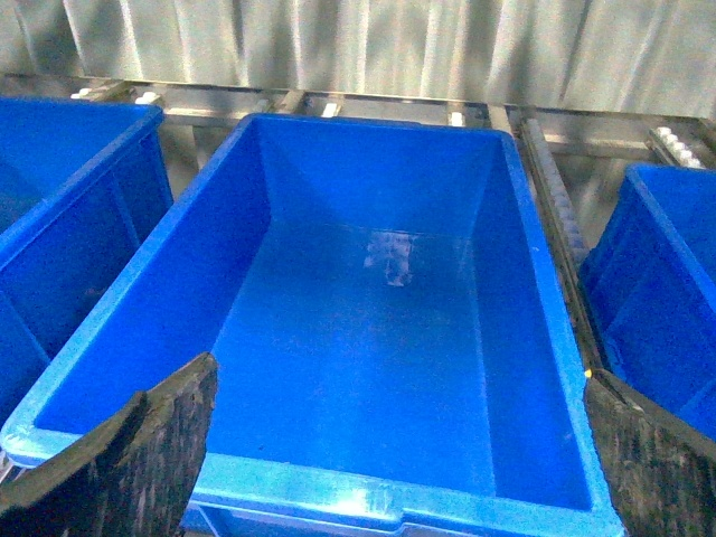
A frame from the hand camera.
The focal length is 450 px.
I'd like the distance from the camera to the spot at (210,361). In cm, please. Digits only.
10.0
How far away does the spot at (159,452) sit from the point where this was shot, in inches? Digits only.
3.0
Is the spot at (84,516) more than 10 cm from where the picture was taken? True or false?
False
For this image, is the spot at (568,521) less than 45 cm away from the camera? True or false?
True
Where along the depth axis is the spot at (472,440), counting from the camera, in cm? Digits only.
42.8
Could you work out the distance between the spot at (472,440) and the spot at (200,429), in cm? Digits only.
38.9
